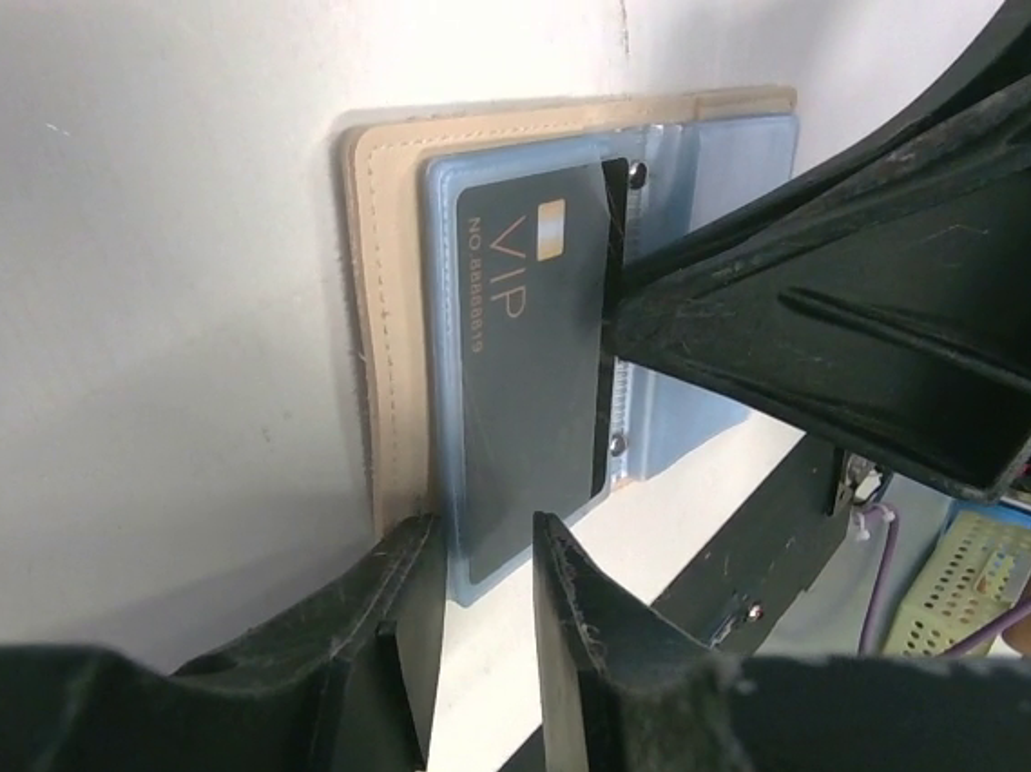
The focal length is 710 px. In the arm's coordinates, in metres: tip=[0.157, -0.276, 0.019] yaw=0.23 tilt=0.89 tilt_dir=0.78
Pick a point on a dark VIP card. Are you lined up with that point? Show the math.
Dark VIP card: at (535, 231)
Spot straight below the gripper: (474, 511)
Gap right in the picture: about 0.016 m
Gap up in the picture: about 0.057 m
Picture right, in the arm's axes = (cos(yaw), sin(yaw)) = (cos(0.23), sin(0.23)) = (0.974, 0.228)
Picture up, in the arm's axes = (-sin(yaw), cos(yaw)) = (-0.228, 0.974)
Move = gap right * picture right + gap up * picture up = 0.016 * (0.974, 0.228) + 0.057 * (-0.228, 0.974) = (0.003, 0.059) m
Goal = tip + move = (0.157, -0.276) + (0.003, 0.059) = (0.160, -0.217) m
Distance to move = sqrt(0.003^2 + 0.059^2) = 0.059 m
Lined up (within 0.02 m)? 0.059 >= 0.02, so no
